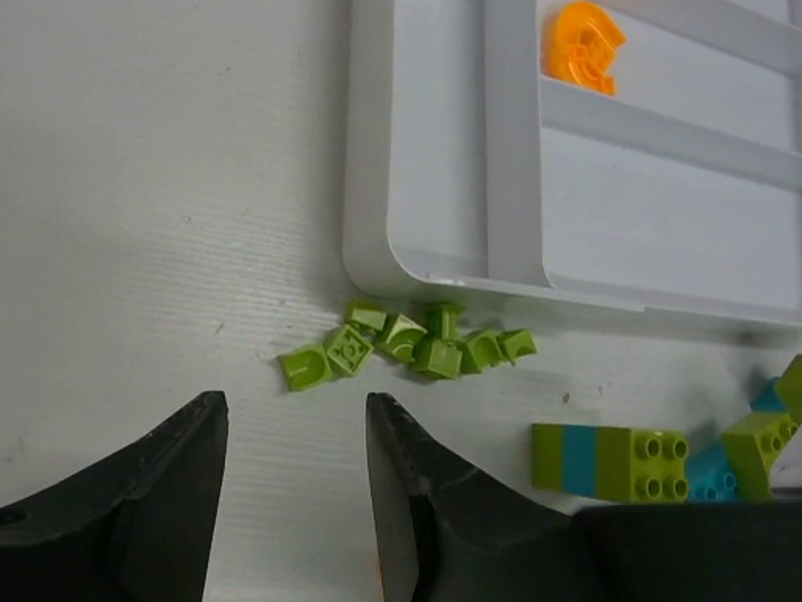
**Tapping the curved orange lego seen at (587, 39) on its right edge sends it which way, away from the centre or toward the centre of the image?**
toward the centre

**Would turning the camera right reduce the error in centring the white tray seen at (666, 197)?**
yes

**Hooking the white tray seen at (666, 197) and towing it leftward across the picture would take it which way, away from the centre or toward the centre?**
toward the centre

